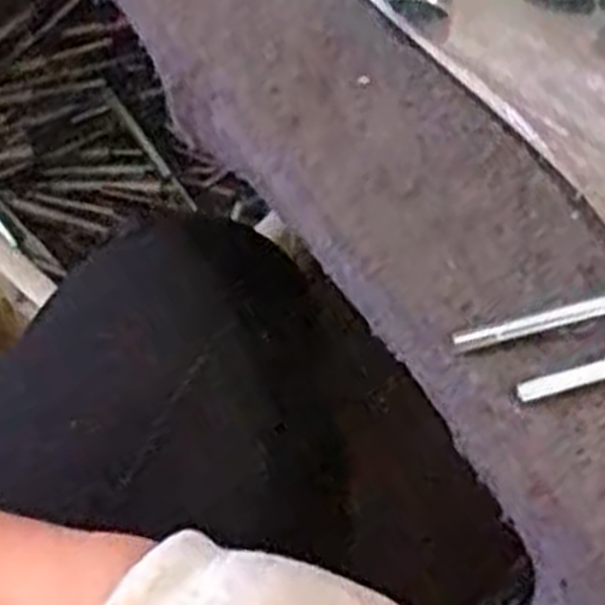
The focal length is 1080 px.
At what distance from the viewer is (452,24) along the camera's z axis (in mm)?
403

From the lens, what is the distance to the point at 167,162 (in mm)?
860

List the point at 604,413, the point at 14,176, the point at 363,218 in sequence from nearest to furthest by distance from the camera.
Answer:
the point at 604,413 < the point at 363,218 < the point at 14,176

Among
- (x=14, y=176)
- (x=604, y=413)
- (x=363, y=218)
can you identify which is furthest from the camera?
(x=14, y=176)

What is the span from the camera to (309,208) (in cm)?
37.9

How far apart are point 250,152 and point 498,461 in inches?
5.62

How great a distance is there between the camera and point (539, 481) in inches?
13.32

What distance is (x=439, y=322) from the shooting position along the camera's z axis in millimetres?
360

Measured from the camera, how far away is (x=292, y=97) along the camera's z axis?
39.2 centimetres

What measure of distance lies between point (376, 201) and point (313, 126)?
0.122ft

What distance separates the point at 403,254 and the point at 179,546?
14.4 centimetres

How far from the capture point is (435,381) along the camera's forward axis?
35.5cm

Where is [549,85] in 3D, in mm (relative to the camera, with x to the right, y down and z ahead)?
(91, -80, 395)

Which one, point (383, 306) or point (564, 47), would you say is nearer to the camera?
point (383, 306)

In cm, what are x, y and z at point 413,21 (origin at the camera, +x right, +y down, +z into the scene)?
(4.1, -10.4, 39.8)

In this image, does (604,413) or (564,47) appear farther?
(564,47)

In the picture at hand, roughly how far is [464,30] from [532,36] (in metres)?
0.026

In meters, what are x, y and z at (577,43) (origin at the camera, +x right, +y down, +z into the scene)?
(0.105, -0.099, 0.406)

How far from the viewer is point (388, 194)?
0.377 metres

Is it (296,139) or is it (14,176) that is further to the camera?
(14,176)

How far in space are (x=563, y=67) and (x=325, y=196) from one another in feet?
0.345

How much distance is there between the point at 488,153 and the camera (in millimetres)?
382

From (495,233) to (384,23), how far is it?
94 mm
